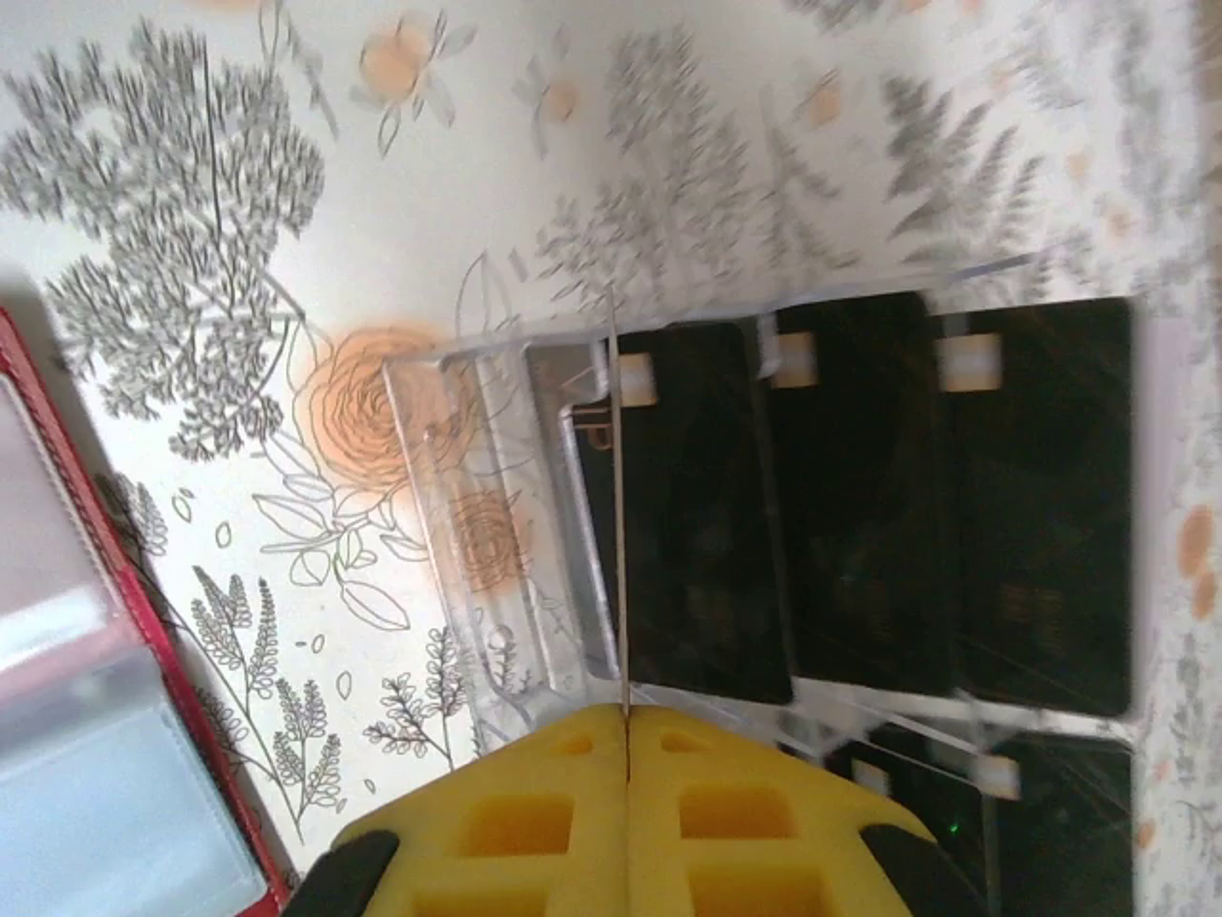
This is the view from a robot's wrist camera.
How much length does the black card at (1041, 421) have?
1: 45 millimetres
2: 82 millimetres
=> 2: 82 millimetres
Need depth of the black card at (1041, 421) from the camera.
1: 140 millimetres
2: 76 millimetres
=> 1: 140 millimetres
